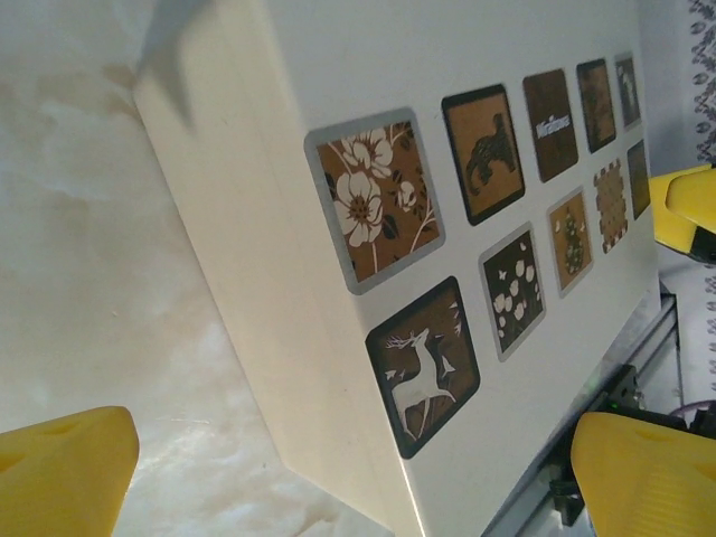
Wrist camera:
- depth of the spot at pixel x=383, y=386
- approximately 4.4 inches
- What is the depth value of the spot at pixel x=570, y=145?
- approximately 7.1 inches
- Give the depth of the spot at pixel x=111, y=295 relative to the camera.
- approximately 5.7 inches
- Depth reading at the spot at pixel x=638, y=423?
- approximately 3.4 inches
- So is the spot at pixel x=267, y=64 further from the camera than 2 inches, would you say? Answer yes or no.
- yes
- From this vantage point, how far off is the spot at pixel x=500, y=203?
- approximately 5.7 inches
